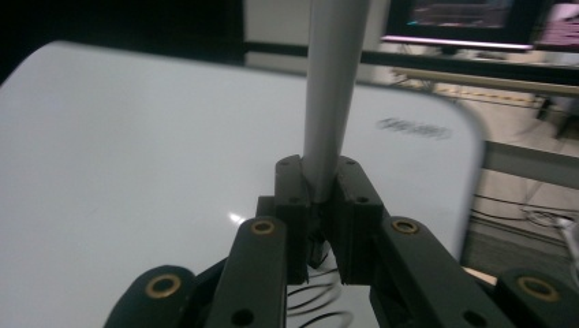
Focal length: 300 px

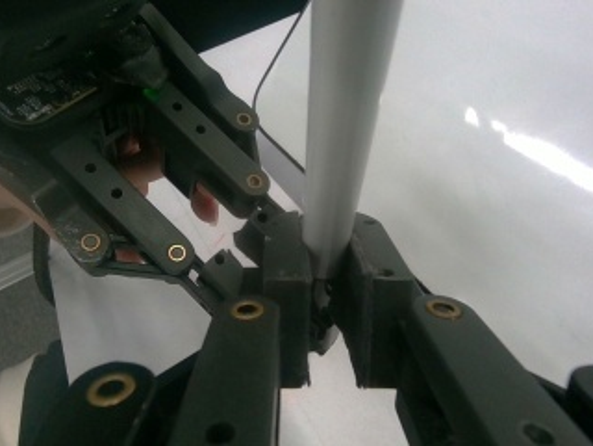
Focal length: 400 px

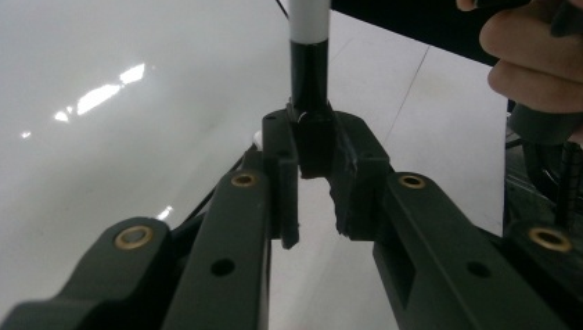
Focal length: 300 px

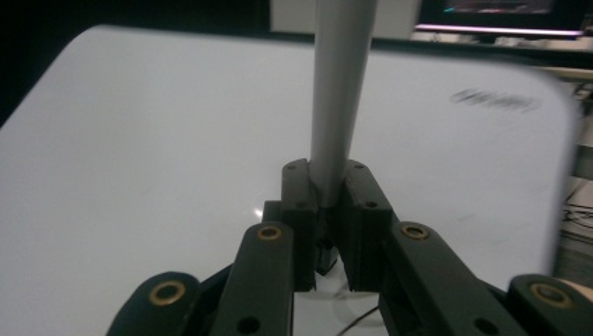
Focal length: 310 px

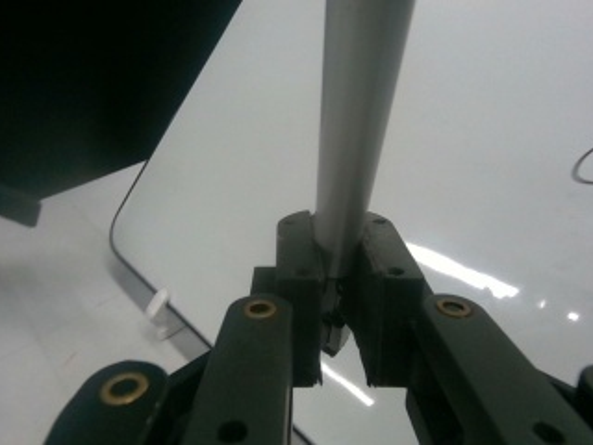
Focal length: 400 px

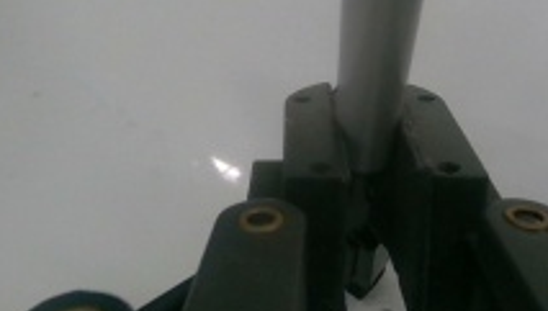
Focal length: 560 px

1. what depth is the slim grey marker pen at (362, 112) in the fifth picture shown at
68 millimeters
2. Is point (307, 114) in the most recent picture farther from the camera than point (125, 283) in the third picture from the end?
nope
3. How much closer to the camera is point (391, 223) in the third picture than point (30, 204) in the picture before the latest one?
247 millimeters
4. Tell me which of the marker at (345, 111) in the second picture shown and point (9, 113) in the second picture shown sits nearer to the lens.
the marker at (345, 111) in the second picture shown
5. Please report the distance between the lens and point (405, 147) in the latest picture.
85 millimeters
